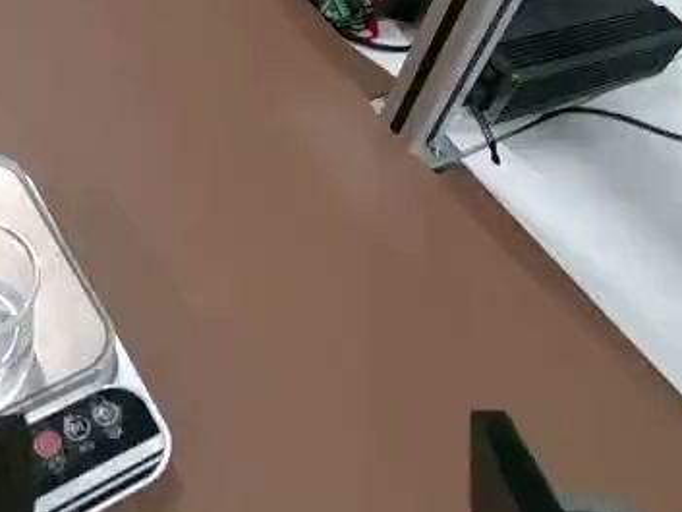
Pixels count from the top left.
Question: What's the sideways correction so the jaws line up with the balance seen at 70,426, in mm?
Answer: left 100 mm

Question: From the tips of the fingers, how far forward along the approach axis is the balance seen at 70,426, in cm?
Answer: 18.6 cm

